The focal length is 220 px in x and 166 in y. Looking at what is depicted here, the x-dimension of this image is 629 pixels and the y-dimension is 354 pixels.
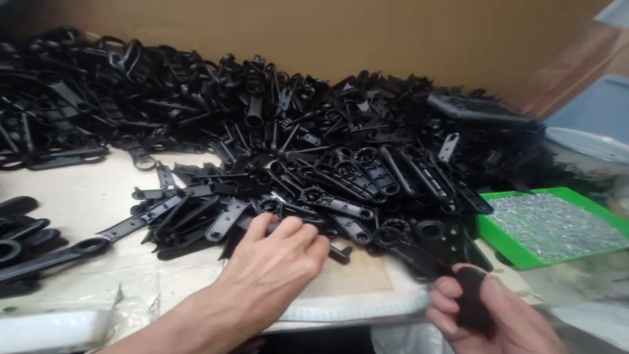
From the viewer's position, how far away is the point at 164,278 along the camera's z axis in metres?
0.198

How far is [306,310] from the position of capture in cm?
19.4

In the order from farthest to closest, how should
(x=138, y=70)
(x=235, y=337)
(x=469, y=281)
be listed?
(x=138, y=70) > (x=469, y=281) > (x=235, y=337)

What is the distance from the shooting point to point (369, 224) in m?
0.282

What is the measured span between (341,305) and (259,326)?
11.0 centimetres

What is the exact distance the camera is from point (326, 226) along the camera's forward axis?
27.6 cm

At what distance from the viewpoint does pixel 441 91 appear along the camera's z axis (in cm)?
57.9

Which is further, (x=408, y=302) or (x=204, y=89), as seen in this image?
(x=204, y=89)

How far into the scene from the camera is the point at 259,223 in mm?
188

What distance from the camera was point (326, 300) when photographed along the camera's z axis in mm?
208

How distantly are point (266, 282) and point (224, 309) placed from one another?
0.034 m

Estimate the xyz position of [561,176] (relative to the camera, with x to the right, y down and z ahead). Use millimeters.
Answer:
(484, 8, 494)

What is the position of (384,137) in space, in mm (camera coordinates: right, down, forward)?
(117, -83, 421)

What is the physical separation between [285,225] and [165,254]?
0.148 meters

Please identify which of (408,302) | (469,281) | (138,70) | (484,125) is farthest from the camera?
(484,125)

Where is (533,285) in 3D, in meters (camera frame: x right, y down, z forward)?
(0.274, 0.182, 0.279)

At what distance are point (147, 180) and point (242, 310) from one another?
31.4 centimetres

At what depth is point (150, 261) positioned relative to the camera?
214 millimetres

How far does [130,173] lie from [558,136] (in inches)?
33.11

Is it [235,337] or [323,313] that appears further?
[323,313]

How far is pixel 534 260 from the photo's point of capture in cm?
29.8

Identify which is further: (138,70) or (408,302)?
(138,70)

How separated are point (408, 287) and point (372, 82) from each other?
57.0 centimetres
